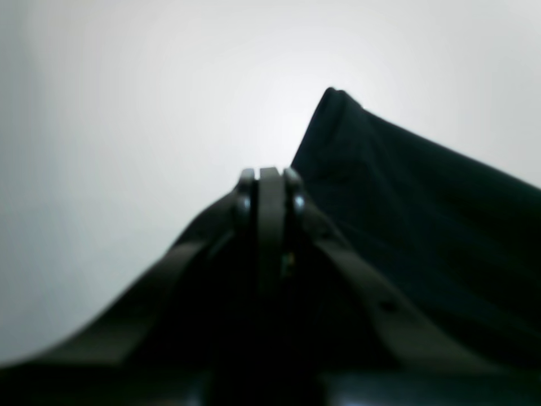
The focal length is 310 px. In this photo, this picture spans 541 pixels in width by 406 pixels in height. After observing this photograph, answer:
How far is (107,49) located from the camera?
0.204 m

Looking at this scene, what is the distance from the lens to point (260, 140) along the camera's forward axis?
0.643 ft

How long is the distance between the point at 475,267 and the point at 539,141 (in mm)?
95

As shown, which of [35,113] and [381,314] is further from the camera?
[35,113]

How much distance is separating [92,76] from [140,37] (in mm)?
42

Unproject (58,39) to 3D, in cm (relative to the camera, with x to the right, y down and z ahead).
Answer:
(-14.3, -11.1, 20.2)

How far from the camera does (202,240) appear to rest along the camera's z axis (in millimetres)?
86

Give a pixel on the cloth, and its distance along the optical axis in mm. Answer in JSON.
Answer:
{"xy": [430, 215], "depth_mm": 195}

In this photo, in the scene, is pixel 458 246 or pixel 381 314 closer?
pixel 381 314

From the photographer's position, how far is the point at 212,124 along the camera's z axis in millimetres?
197

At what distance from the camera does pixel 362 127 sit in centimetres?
19.9

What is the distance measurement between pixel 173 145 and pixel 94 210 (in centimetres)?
6.1

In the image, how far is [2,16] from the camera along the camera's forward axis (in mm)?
203

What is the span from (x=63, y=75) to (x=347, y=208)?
20.1 cm

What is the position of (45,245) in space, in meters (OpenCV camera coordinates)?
(-0.133, 0.025, 0.176)

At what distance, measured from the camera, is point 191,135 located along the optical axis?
19.5 centimetres

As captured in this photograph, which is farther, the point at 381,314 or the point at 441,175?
the point at 441,175

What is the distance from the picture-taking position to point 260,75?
0.678 ft
